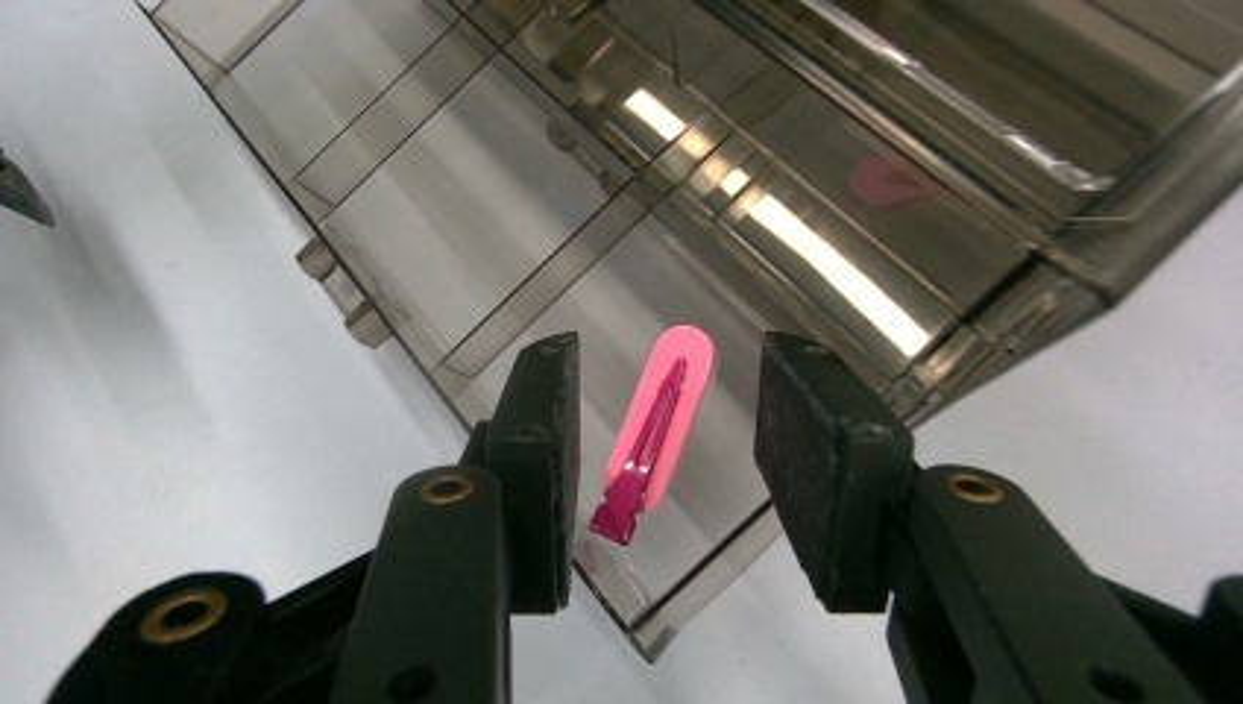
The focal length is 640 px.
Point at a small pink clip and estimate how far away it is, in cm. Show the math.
Pixel: (675, 376)
Edge pixels: (613, 537), (693, 329)
Span in the image = sqrt((693 - 613)^2 + (537 - 329)^2) = 223 px
Physical span: about 5.0 cm
Distance = focal length * physical span / span in the image = 640 * 5.0 / 223 = 14.3 cm
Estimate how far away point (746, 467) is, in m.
0.176
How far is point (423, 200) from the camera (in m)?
0.222
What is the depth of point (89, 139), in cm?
25.8
